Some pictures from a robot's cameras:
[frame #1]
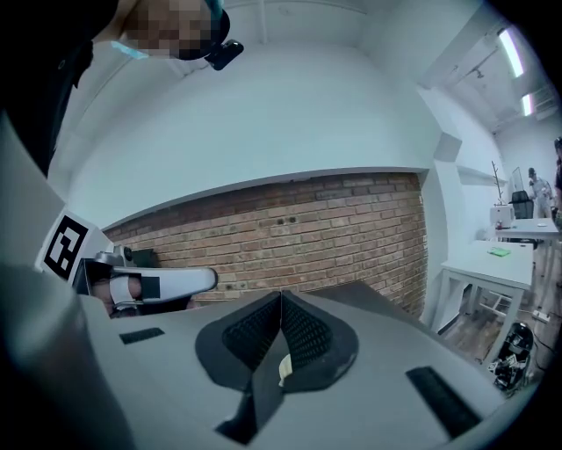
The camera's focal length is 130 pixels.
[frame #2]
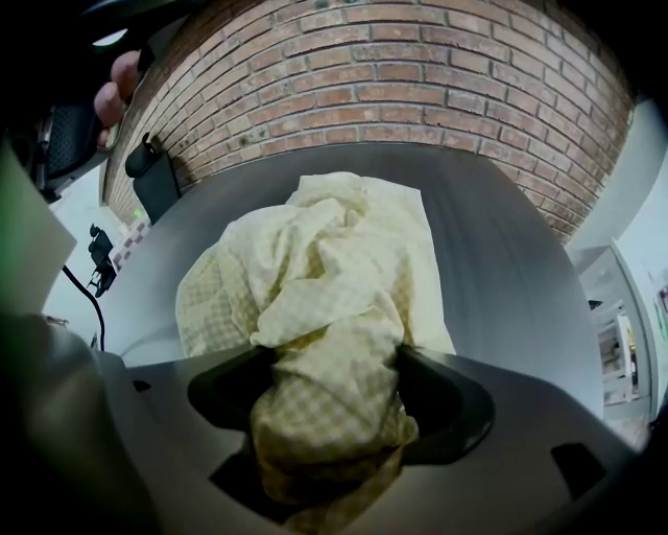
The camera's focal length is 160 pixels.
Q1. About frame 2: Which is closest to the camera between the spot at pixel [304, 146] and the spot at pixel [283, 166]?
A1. the spot at pixel [283, 166]

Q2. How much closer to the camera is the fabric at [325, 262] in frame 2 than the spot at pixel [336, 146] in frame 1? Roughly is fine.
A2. 519 millimeters

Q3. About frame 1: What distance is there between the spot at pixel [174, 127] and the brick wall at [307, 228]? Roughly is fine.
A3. 1145 millimeters

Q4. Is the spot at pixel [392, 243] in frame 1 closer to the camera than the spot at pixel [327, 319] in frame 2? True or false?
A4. false

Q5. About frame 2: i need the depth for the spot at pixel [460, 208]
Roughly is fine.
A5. 179 millimeters

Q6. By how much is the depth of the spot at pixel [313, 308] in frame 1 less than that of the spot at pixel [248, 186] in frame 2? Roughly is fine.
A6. 263 millimeters

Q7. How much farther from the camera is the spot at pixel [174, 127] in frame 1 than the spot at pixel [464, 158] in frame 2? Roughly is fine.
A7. 362 millimeters

